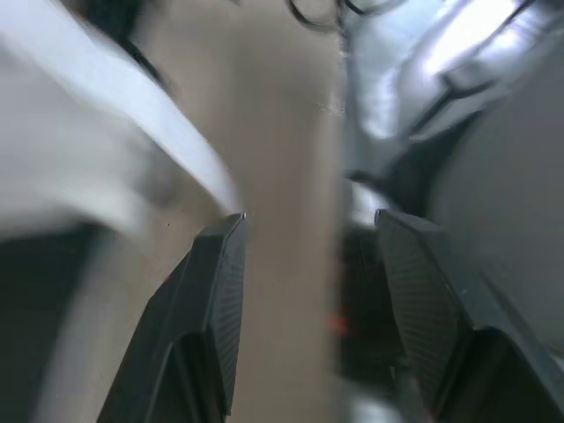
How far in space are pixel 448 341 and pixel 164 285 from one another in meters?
0.055

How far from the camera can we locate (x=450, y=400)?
6.5 centimetres

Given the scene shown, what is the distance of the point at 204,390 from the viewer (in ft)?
0.211

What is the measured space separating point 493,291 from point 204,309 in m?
0.053

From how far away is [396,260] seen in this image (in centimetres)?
9.0

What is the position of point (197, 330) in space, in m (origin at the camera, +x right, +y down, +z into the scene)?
(-0.015, 0.021, 0.059)

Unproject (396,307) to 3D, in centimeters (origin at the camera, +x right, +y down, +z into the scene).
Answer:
(2.9, 2.5, 8.9)

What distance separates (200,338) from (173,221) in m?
0.149

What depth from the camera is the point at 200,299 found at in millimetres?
64

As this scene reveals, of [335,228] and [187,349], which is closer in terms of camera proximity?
[187,349]

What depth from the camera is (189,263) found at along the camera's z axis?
2.81 inches

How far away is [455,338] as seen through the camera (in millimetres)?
63

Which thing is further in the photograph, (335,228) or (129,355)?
(335,228)

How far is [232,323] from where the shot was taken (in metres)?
0.075

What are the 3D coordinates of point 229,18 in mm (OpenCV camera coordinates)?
(-53, -180, 325)

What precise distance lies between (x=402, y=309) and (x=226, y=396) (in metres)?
0.046

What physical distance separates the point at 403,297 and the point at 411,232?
0.016m

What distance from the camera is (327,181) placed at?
271mm

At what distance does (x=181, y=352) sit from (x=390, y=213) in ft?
0.212

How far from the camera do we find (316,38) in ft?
1.190
